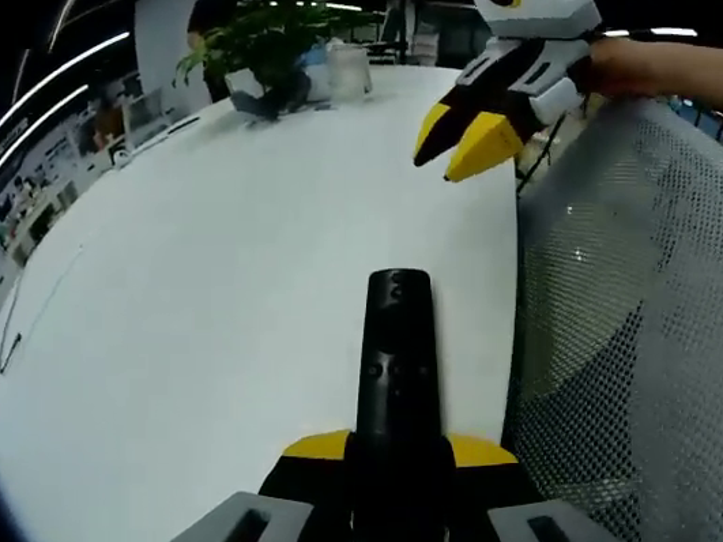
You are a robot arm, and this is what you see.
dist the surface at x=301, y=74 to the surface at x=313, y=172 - 38.4 centimeters
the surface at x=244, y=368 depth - 15.4 centimeters
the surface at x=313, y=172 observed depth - 31.5 centimeters
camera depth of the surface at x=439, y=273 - 19.1 centimeters
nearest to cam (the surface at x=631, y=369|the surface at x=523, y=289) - The surface at x=631, y=369
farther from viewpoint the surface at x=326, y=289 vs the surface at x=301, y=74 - The surface at x=301, y=74
